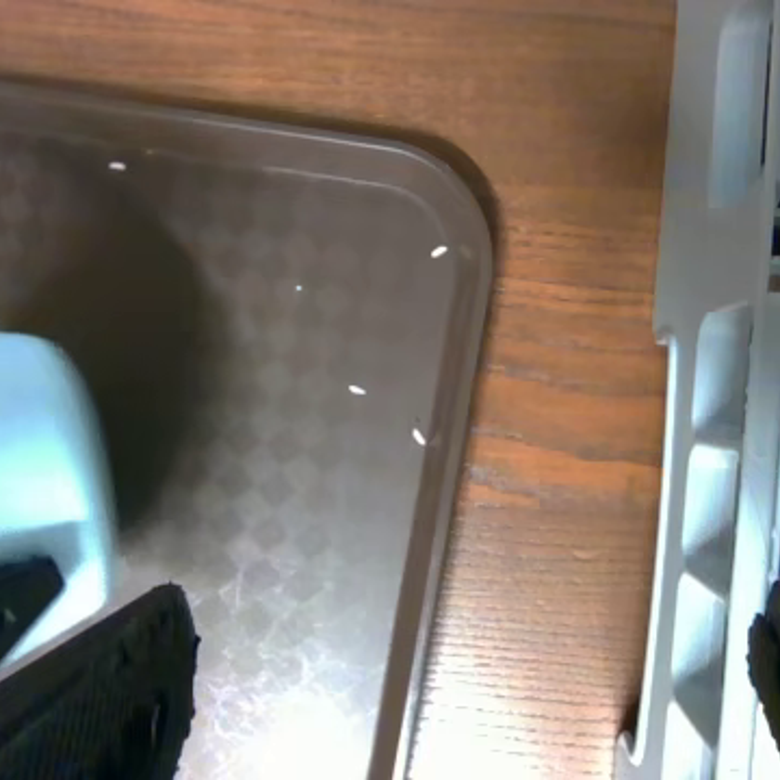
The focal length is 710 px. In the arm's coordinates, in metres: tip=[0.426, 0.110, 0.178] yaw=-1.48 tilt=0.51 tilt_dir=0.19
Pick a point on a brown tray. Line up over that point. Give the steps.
Brown tray: at (241, 258)
Going straight down, the gripper lands at: (492, 510)
Offset right in the image ≈ -0.101 m
Offset up in the image ≈ 0.101 m
Image right, in the arm's axes = (cos(yaw), sin(yaw)) = (cos(-1.48), sin(-1.48)) = (0.091, -0.996)
Image up, in the arm's axes = (-sin(yaw), cos(yaw)) = (0.996, 0.091)
Move = offset right × image right + offset up × image up = -0.101 × (0.091, -0.996) + 0.101 × (0.996, 0.091) = (0.091, 0.110) m
New position = tip + move = (0.426, 0.110) + (0.091, 0.110) = (0.517, 0.220) m
Distance to move = √(0.091² + 0.110²) = 0.143 m
Lined up to begin with (within 0.02 m)? 0.143 ≥ 0.02, so no
